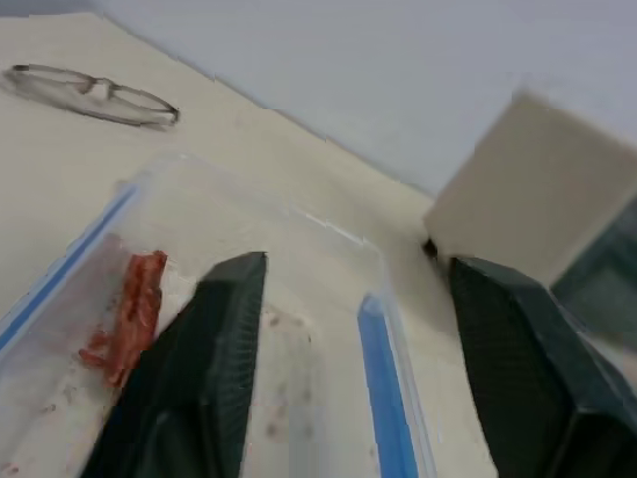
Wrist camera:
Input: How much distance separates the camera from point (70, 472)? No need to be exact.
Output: Looking through the camera, point (70, 472) is about 18 cm away.
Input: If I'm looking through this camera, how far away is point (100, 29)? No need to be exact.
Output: From the viewpoint of this photo, point (100, 29) is 59 cm away.
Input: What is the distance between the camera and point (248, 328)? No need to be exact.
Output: The estimated depth of point (248, 328) from the camera is 8 cm.
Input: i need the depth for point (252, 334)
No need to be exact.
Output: Measured from the camera, point (252, 334) is 9 cm away.
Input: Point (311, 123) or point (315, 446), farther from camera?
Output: Given point (311, 123) and point (315, 446), the farther one from the lens is point (311, 123).
